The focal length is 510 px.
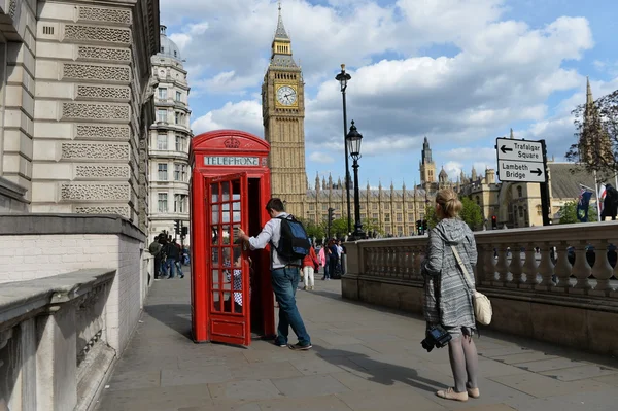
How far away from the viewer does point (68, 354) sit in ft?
11.6

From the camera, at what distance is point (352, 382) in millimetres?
4961

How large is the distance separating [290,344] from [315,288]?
1059cm

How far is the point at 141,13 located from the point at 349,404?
370 inches

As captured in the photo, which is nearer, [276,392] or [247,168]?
[276,392]

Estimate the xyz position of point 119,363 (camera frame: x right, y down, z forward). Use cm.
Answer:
(-219, 183, 594)

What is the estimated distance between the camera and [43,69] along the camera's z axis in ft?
29.8

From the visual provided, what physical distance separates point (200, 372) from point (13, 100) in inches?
233

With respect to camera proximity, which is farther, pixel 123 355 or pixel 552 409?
pixel 123 355

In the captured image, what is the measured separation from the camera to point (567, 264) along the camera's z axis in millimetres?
6391

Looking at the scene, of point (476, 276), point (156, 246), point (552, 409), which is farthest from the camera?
point (156, 246)

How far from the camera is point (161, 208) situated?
170 ft

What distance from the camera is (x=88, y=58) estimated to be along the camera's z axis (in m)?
9.24

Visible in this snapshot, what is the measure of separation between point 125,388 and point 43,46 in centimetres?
694

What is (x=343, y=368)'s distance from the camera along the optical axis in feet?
18.3

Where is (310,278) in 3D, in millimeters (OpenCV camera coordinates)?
(50, 2387, 16719)

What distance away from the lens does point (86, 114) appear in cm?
920

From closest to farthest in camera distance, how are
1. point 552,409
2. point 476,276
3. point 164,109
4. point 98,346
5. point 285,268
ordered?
point 552,409 < point 98,346 < point 285,268 < point 476,276 < point 164,109

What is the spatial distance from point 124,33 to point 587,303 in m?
8.73

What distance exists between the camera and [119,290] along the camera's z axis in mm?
6199

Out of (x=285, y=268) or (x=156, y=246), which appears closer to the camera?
(x=285, y=268)

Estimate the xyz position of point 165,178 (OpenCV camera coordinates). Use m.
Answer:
(-14.46, -2.70, 51.56)

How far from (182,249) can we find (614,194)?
26223 millimetres
